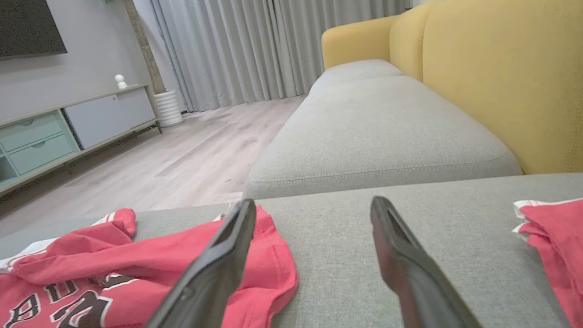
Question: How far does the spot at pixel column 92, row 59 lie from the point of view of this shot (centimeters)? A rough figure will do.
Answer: Approximately 274 cm.

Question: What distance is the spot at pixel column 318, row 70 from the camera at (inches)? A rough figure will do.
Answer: About 139 in from the camera.

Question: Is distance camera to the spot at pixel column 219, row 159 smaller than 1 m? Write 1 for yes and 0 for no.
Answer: 0

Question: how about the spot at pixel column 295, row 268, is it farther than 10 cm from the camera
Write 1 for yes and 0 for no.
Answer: 1

